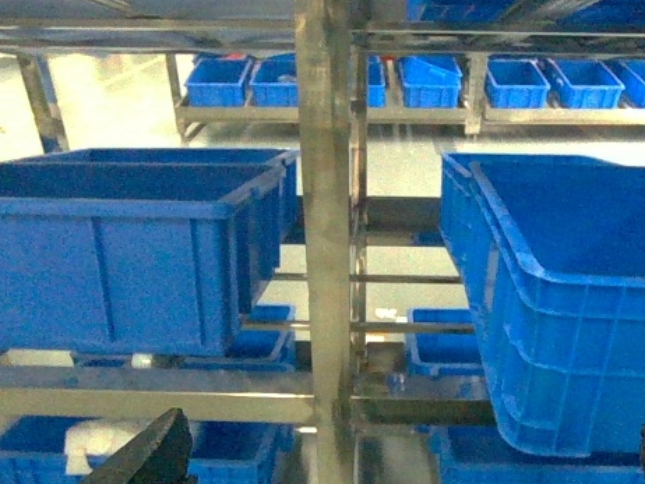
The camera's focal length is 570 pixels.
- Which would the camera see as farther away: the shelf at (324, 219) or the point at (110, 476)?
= shelf at (324, 219)
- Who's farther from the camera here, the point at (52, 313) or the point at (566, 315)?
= point at (52, 313)
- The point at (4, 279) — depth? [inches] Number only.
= 24.8
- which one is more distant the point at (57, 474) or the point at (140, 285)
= point at (57, 474)
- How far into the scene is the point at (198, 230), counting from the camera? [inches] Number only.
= 23.2
